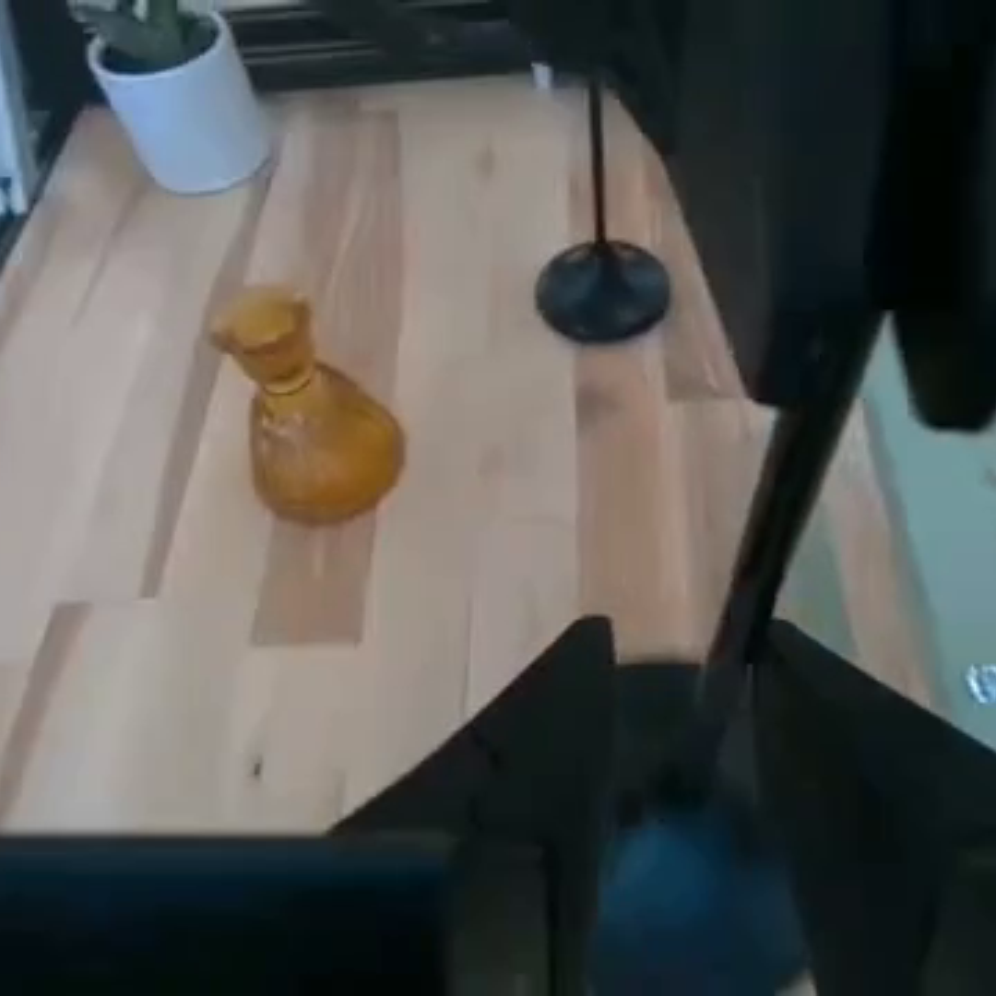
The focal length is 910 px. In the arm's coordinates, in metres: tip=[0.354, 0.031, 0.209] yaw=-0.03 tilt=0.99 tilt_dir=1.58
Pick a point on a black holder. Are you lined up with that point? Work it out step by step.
Black holder: at (607, 280)
Spot straight below the gripper: (670, 971)
Offset right in the image: about -0.018 m
Offset up in the image: about 0.304 m
Image right, in the arm's axes = (cos(yaw), sin(yaw)) = (cos(-0.03), sin(-0.03)) = (1.000, -0.030)
Image up, in the arm's axes = (-sin(yaw), cos(yaw)) = (0.030, 1.000)
Move = offset right * image right + offset up * image up = -0.018 * (1.000, -0.030) + 0.304 * (0.030, 1.000) = (-0.009, 0.305) m
Target = tip + move = (0.354, 0.031) + (-0.009, 0.305) = (0.345, 0.336) m
Distance to move = sqrt((-0.009)^2 + 0.305^2) = 0.305 m
Lined up (within 0.02 m)? 0.305 >= 0.02, so no
